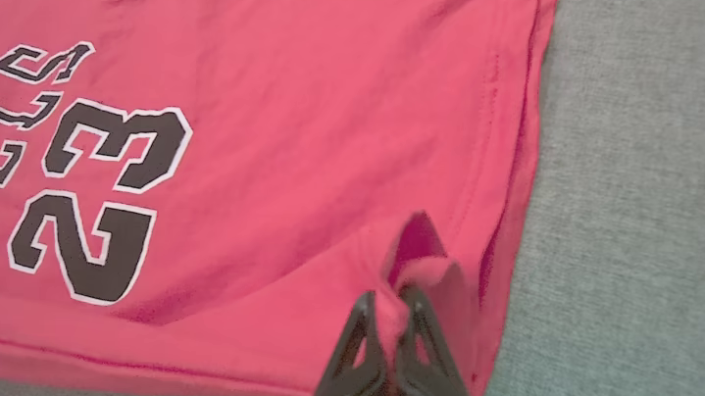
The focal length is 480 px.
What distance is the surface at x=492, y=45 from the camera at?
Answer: 0.197 meters
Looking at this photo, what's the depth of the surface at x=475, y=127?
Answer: 0.180 meters
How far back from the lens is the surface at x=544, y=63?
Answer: 0.192 meters
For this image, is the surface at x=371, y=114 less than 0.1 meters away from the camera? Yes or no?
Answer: no
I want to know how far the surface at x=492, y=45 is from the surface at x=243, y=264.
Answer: 0.129 meters
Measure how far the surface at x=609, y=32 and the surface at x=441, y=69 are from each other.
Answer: 0.066 meters
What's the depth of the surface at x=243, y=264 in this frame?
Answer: 0.188 meters
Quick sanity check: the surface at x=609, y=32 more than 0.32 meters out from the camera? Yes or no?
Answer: no
